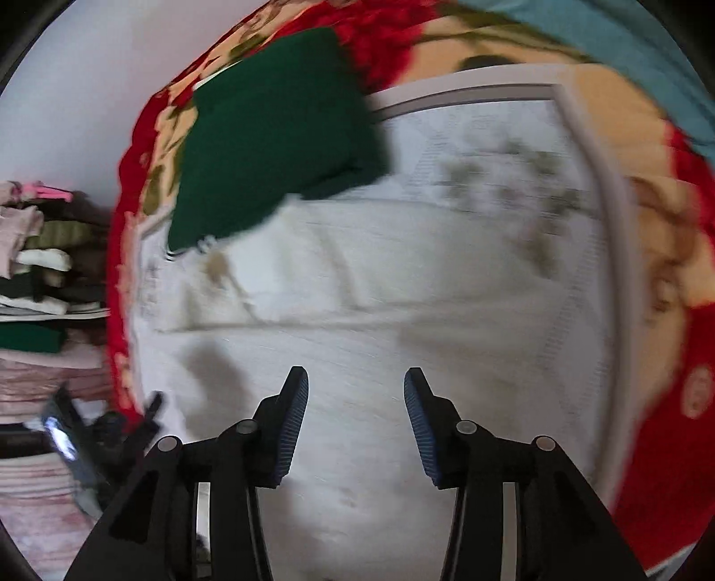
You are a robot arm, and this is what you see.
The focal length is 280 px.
**Camera-to-spot at <233, 453> range, in cm? Number only.**
6.4

**How far is the spot at <475, 499> from me, looking through this camera, in cm? Number only.**
4.7

**Which one is more distant from the lens: the spot at <450, 477> or the spot at <145, 148>?**
spot at <145, 148>

**Which is farther from the spot the photo was taken from, the spot at <119, 382> or the spot at <273, 457>?**
spot at <119, 382>

**how far the spot at <273, 457> from the spot at <233, 453>
[cm] Number only.**
1.1

**I'd like the distance from the camera to the spot at <447, 454>. [cm] Number only.**
6.8

